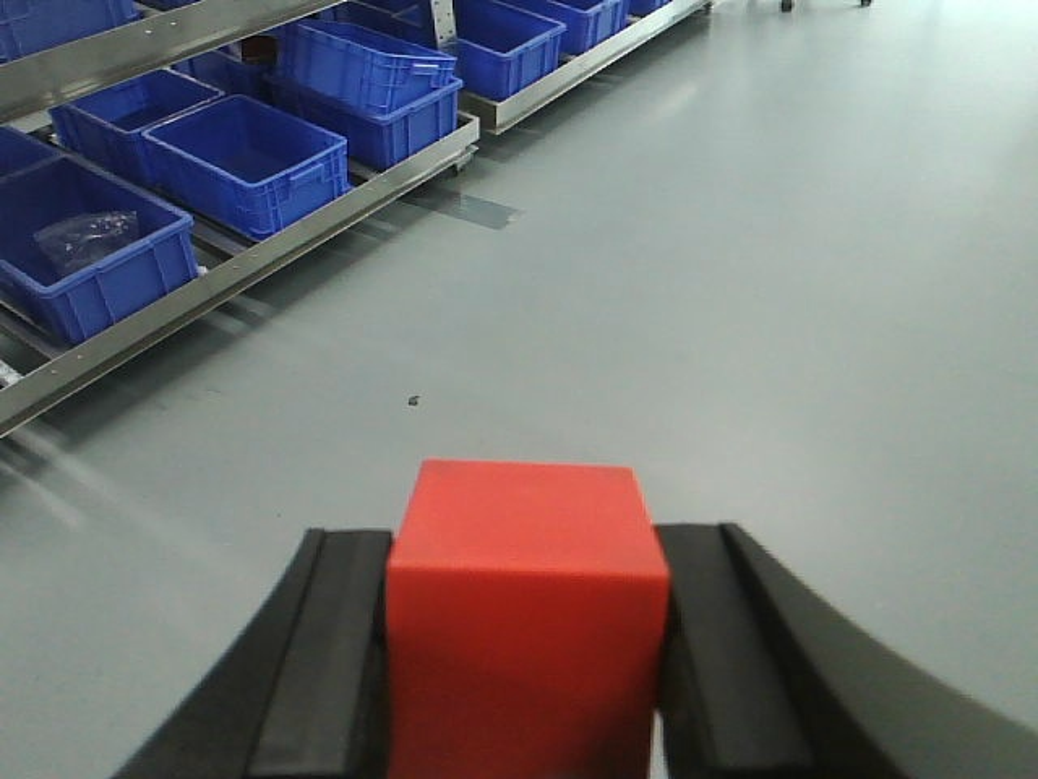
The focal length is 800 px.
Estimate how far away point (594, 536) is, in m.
0.105
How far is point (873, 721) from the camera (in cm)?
7.3
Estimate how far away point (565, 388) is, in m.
1.757
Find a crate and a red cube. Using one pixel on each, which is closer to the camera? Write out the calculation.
Crate: pixel (247, 163), depth ≈ 223.5 cm
Red cube: pixel (527, 585), depth ≈ 9.7 cm
Comparison: 9.7 < 223.5
Closer to the camera: red cube
